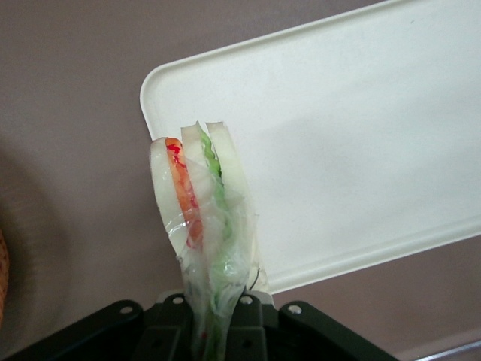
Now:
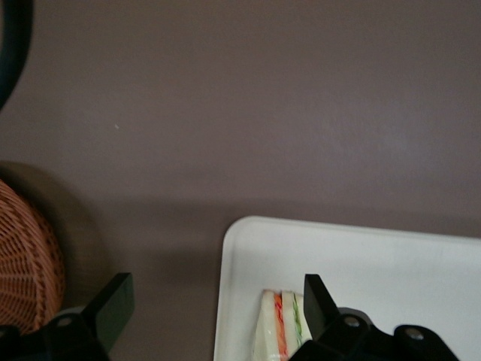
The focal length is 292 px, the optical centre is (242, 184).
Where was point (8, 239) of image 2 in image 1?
out of view
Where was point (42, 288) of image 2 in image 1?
out of view
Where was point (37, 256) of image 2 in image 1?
out of view
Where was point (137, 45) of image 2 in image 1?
out of view
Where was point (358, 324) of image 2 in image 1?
on the gripper
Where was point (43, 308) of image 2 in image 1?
out of view
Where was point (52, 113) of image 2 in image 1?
out of view
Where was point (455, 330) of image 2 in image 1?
[397, 113]
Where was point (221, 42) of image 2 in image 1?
out of view
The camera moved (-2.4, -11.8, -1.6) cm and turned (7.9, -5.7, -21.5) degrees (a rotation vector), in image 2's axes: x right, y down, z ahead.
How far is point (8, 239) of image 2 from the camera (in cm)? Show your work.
Match in image 1: out of view, so can't triangulate
Depth by eye: about 33.7 cm
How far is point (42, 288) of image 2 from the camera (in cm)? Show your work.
Match in image 1: out of view, so can't triangulate
Depth by eye: about 28.9 cm
